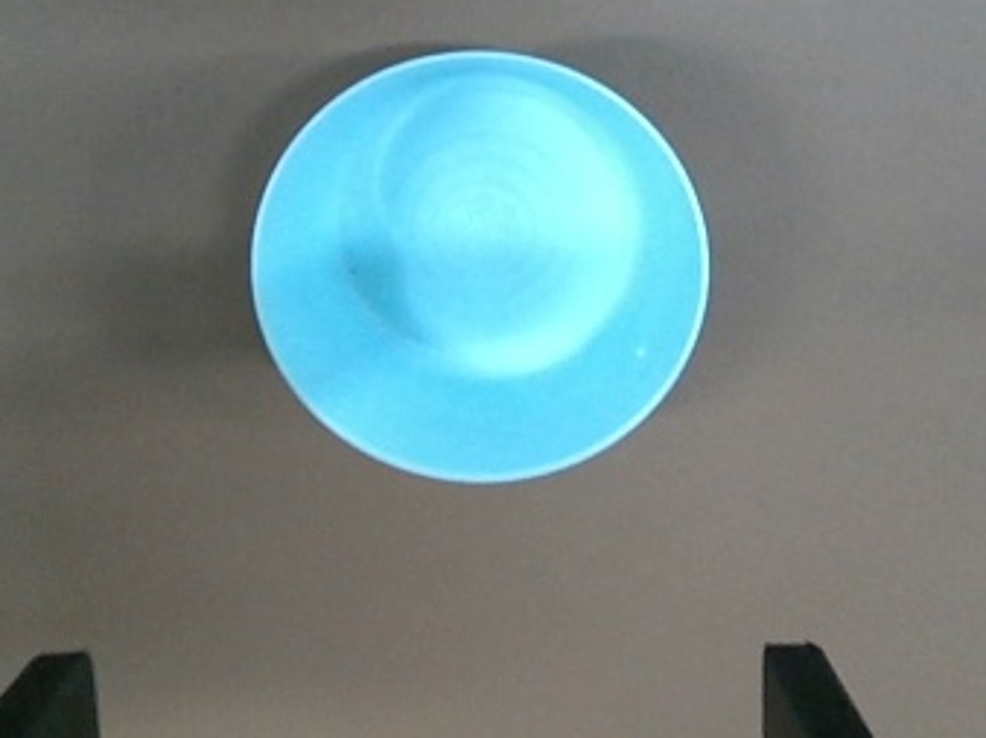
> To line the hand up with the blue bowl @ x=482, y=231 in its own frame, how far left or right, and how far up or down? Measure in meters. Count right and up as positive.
[0.005, 0.047]
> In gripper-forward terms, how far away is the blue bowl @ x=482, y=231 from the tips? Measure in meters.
0.184
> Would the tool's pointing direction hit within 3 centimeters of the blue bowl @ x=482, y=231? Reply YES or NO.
NO.
